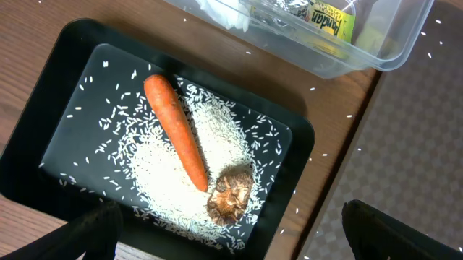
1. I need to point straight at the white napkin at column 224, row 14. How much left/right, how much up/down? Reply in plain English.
To center the white napkin on the tool axis, the gripper moves 8 mm left and 73 mm up.
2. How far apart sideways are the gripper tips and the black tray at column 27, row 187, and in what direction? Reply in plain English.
Lining my fingers up with the black tray at column 27, row 187 takes a sideways move of 210 mm left.
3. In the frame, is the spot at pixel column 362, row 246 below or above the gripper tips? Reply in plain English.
The spot at pixel column 362, row 246 appears below the gripper tips in the frame.
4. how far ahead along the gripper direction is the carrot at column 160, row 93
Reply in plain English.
Along the gripper's pointing direction, the carrot lies ahead of the fingertips by 160 mm.
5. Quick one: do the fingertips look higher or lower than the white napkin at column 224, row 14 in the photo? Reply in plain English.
The fingertips are lower in the photo.
